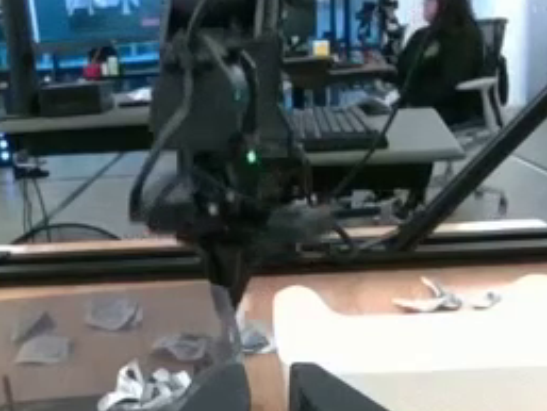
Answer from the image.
1. what depth is pixel (309, 320) at
Use metres.
roughly 0.467 m
2. what depth is pixel (373, 339) at
Use metres.
roughly 0.477 m
3. Report the depth value at pixel (452, 384). Use metres.
roughly 0.364 m
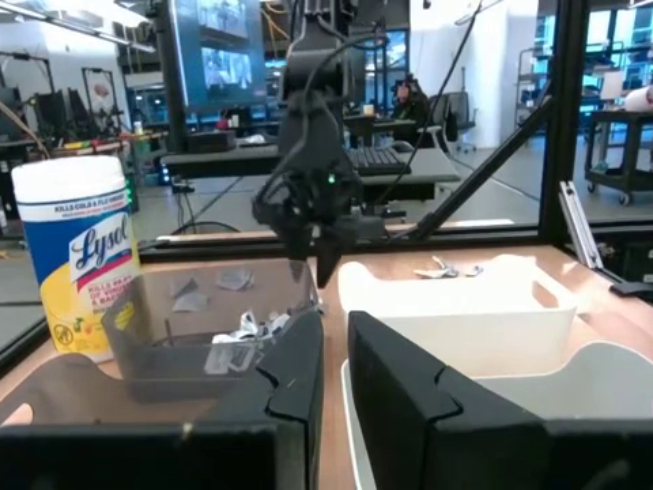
4. what depth is pixel (366, 417) at
Use metres.
roughly 0.088 m
5. what depth is pixel (574, 131) at
Use metres.
roughly 0.696 m
6. Report the depth value at pixel (631, 25). Use metres.
roughly 4.200 m
